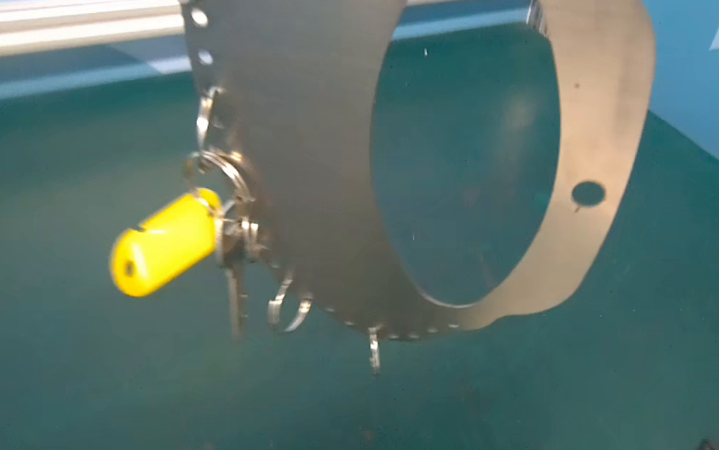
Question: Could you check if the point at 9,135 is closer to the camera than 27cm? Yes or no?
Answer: No

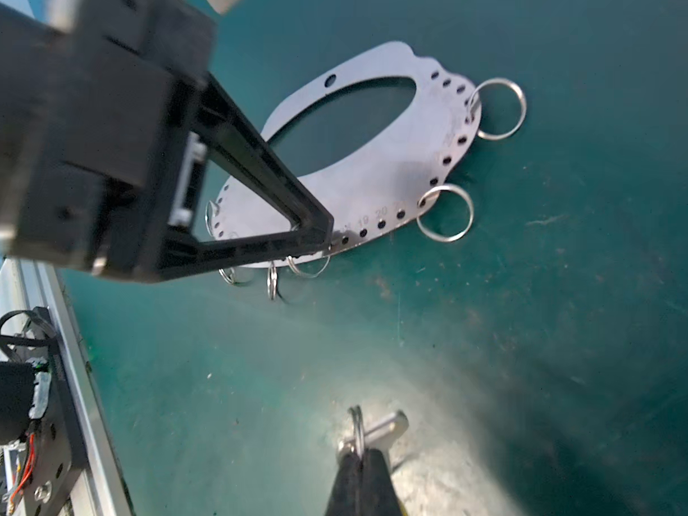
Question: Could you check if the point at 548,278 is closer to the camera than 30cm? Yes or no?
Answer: Yes

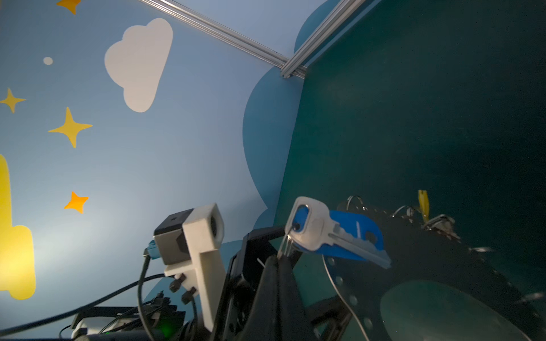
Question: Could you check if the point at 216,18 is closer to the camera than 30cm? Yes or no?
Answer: No

